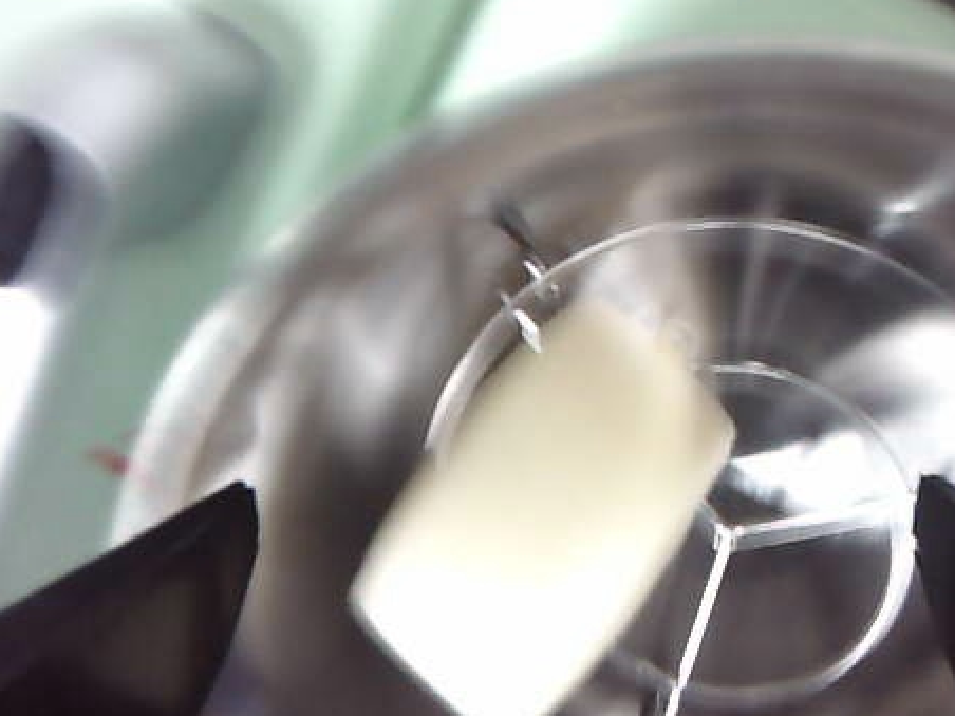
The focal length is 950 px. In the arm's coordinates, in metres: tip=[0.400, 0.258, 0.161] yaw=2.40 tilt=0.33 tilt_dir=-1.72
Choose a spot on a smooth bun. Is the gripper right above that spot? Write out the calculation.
Smooth bun: at (550, 520)
Going straight down, the gripper lands at: (605, 486)
Gap right in the image ≈ -0.007 m
Gap up in the image ≈ -0.004 m
Image right, in the arm's axes = (cos(yaw), sin(yaw)) = (cos(2.40), sin(2.40)) = (-0.737, 0.675)
Image up, in the arm's axes = (-sin(yaw), cos(yaw)) = (-0.675, -0.737)
Move = gap right × image right + gap up × image up = -0.007 × (-0.737, 0.675) + (-0.004) × (-0.675, -0.737) = (0.008, -0.002) m
Goal = tip + move = (0.400, 0.258) + (0.008, -0.002) = (0.408, 0.256) m
Length of the move = √(0.008² + (-0.002)²) = 0.008 m
Lined up (within 0.02 m)? 0.008 < 0.02, so yes
